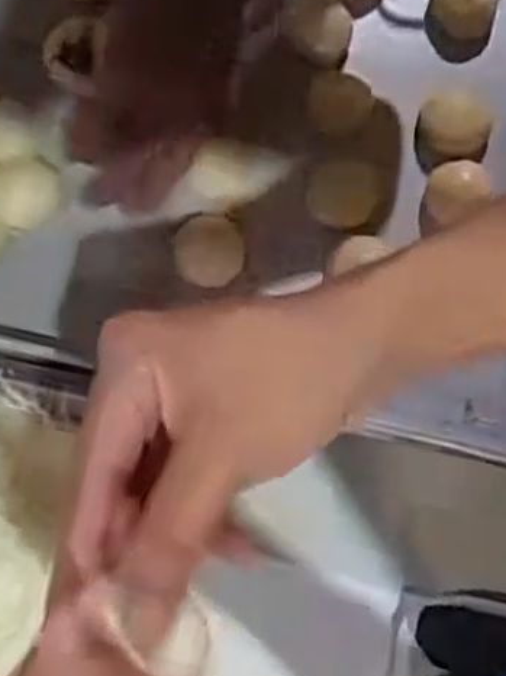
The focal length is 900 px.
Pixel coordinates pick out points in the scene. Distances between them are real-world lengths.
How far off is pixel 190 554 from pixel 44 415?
0.826ft

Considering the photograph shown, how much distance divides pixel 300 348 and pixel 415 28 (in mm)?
368

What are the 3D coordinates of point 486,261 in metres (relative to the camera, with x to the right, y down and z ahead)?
(0.082, -0.028, 0.325)

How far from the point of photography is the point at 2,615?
0.50 metres

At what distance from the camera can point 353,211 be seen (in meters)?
0.55

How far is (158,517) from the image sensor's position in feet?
0.93

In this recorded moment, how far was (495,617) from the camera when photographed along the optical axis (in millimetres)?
518

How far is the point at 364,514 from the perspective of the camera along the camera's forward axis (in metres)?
0.56

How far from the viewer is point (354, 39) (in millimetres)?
590

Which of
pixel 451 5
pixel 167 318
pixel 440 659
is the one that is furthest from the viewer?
pixel 451 5

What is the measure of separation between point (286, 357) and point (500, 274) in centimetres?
8.4

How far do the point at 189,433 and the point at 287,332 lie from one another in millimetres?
47

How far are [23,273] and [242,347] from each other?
272mm

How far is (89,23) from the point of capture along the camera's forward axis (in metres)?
0.57

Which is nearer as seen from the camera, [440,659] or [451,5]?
[440,659]

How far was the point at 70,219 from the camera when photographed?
1.774 feet

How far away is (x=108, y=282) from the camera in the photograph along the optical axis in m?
0.54

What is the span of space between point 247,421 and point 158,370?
0.03 meters

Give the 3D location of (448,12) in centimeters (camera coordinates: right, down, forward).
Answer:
(13.1, -21.6, 58.1)

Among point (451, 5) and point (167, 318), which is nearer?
point (167, 318)

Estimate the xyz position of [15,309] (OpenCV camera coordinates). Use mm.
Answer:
(-142, -17, 531)

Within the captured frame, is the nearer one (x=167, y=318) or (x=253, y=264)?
(x=167, y=318)

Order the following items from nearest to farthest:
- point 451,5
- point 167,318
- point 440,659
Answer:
1. point 167,318
2. point 440,659
3. point 451,5
